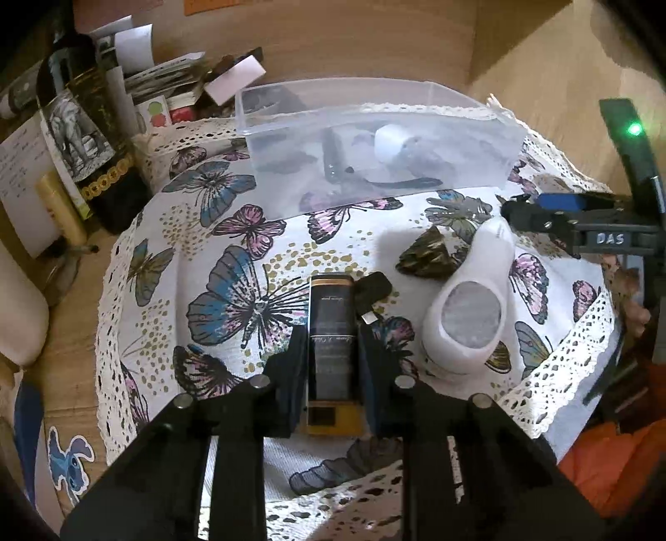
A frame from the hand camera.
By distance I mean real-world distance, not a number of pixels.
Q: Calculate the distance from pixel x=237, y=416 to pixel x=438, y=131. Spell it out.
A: Twenty centimetres.
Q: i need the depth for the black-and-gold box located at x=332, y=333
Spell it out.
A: Eleven centimetres.
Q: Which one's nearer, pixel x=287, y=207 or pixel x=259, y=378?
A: Pixel x=259, y=378.
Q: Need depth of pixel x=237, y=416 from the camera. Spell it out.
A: Six centimetres.
